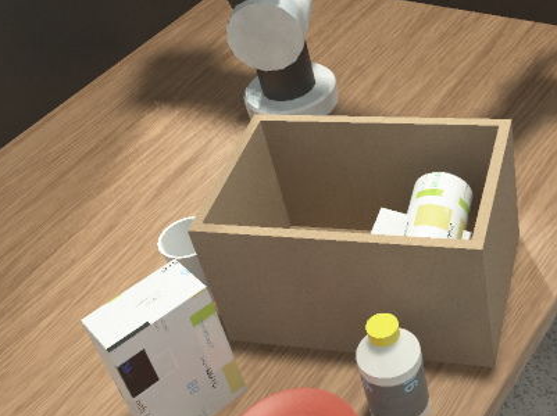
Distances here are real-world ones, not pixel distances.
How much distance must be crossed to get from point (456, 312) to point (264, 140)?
1.055ft

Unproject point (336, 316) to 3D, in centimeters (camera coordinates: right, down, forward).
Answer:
(6.1, 11.4, 92.7)

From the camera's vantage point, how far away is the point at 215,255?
3.027ft

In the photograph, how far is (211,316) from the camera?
2.880 ft

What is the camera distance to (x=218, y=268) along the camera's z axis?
3.068 ft

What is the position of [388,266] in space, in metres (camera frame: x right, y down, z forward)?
(0.106, 0.057, 0.851)

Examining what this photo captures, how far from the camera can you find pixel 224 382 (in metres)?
0.929

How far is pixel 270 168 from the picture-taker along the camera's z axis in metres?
1.067

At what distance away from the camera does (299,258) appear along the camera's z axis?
0.884 meters

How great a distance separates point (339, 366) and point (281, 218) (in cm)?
23.0

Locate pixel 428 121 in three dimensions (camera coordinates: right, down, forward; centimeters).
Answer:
(16.4, -9.5, 96.0)

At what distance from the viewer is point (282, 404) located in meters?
0.913

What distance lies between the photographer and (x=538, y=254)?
1006 millimetres

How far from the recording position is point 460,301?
2.791ft

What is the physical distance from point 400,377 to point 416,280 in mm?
95
